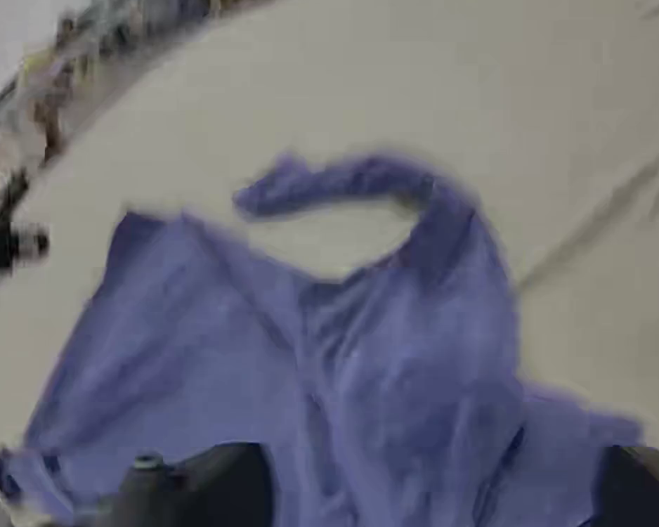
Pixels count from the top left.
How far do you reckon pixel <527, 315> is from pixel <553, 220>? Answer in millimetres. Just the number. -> 88
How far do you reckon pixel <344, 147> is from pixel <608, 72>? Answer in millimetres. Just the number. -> 340
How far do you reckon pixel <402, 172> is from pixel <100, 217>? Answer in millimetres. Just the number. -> 576
